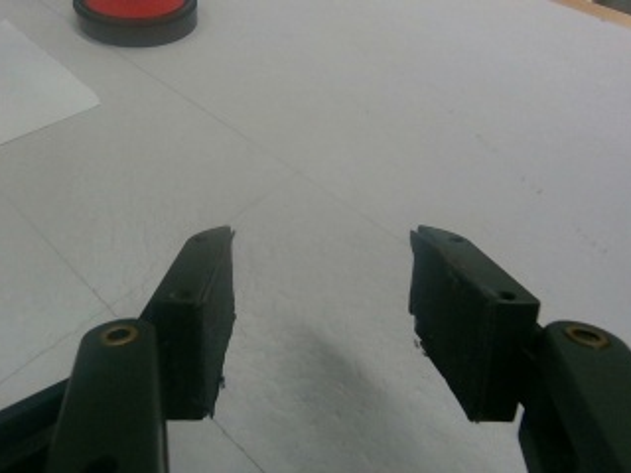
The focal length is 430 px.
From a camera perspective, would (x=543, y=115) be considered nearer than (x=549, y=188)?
No

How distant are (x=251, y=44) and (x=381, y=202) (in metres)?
0.135

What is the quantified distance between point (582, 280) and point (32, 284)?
7.57 inches

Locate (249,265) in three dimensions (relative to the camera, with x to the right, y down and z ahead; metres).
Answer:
(-0.023, 0.010, 0.148)

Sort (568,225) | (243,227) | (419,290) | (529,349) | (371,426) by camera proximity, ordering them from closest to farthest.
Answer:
1. (529,349)
2. (419,290)
3. (371,426)
4. (243,227)
5. (568,225)

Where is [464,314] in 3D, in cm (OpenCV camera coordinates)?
(2.6, 1.4, 7.9)

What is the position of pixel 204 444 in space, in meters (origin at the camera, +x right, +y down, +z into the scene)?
(-0.029, 0.055, 0.111)

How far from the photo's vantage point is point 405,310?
14.6 centimetres

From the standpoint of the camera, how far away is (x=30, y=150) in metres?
0.169

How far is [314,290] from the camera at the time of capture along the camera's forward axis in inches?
5.73

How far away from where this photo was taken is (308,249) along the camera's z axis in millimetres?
157

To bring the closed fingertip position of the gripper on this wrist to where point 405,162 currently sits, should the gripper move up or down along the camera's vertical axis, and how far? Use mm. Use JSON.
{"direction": "up", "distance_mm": 39}

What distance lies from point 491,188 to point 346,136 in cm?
6.8

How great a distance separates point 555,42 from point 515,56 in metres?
0.043

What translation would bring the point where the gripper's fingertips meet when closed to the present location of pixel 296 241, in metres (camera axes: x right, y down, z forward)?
(-0.008, -0.005, 0.045)

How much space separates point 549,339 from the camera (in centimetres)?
6.8

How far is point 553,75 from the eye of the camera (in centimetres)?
26.3

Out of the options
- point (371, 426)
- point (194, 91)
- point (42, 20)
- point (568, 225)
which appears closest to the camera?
point (371, 426)

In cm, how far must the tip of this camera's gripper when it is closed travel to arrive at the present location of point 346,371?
3.9

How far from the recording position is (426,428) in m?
0.122

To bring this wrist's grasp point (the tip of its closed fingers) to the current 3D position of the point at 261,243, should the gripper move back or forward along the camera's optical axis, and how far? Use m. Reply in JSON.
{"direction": "forward", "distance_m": 0.043}

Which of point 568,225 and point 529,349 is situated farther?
point 568,225

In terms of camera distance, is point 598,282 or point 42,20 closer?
point 598,282

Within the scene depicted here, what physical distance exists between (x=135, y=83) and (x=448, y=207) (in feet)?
0.524

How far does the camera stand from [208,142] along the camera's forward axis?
186 mm

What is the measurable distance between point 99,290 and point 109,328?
0.255 feet

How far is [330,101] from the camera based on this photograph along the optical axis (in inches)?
8.57
